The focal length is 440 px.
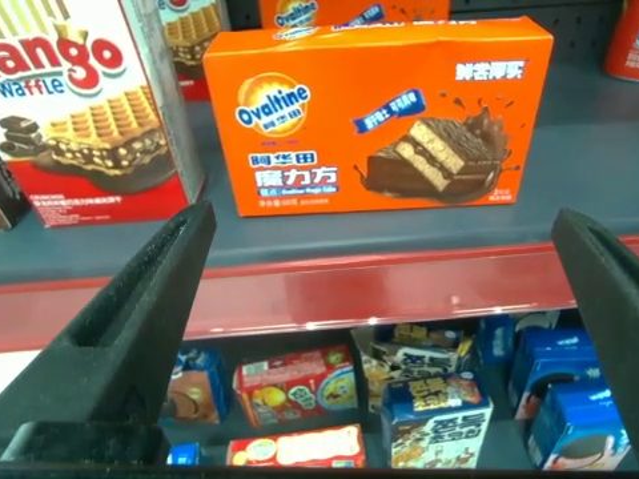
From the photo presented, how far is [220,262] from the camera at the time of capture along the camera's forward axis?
256 millimetres

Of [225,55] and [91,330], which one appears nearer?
[91,330]

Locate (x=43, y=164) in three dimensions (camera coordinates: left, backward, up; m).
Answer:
(0.153, -0.250, 0.042)

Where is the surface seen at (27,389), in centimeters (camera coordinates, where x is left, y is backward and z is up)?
(4.6, -7.1, -2.4)

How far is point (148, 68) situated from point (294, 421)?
0.508m

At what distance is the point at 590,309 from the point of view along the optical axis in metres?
0.102

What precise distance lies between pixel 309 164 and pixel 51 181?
148 mm

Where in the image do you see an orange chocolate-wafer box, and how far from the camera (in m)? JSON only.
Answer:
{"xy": [376, 113], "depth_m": 0.235}

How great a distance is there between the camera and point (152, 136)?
0.770 feet

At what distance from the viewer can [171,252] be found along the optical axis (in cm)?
10.6

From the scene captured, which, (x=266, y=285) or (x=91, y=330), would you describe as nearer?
(x=91, y=330)

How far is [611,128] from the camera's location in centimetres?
33.5

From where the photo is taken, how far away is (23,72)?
0.218 m

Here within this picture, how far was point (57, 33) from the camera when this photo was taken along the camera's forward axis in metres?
0.206

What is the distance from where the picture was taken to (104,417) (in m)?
0.072

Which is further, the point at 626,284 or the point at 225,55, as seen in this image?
the point at 225,55

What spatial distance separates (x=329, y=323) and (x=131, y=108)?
15.5 cm
